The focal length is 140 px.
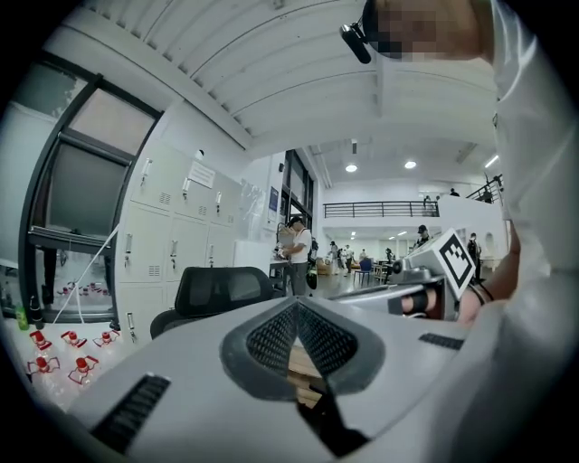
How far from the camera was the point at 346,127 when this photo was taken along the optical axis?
1298 millimetres

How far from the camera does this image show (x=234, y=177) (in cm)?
174.7

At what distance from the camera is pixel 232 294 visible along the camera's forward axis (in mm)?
456

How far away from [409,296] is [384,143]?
6.132m

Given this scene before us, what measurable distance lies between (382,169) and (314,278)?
6.348 meters

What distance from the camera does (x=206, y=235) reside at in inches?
37.61

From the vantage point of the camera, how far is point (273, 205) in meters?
2.680

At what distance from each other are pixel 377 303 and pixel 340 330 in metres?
0.081

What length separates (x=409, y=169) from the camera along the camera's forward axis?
4980 millimetres

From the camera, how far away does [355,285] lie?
3.644 m

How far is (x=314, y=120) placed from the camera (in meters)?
1.470

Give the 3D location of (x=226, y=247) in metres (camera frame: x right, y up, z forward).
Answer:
(-0.577, -0.151, 1.140)

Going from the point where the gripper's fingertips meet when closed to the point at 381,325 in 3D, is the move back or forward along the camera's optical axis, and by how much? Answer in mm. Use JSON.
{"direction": "back", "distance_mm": 57}

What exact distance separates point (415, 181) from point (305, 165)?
5.784 metres

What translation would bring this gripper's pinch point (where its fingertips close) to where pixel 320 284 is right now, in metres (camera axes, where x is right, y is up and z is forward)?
(0.817, -1.490, 3.582)

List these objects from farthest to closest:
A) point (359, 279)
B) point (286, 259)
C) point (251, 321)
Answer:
point (359, 279)
point (286, 259)
point (251, 321)

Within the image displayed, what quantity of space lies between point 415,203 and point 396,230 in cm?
164.1

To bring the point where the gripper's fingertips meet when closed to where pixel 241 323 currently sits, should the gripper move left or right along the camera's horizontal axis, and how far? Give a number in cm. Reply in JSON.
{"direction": "left", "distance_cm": 3.6}

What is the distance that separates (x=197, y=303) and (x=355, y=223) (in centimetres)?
694.3

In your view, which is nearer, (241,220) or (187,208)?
(187,208)

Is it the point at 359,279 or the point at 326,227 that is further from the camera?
the point at 326,227

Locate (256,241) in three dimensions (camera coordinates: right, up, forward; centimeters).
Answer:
(-44.0, -14.5, 167.3)

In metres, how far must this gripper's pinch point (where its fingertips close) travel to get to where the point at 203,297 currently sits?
0.425

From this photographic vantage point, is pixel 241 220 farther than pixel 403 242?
No

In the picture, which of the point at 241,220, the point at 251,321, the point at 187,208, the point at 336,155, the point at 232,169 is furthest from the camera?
the point at 336,155

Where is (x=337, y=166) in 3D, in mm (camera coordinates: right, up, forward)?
(2172, 2996, 5918)

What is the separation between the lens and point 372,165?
5443 millimetres
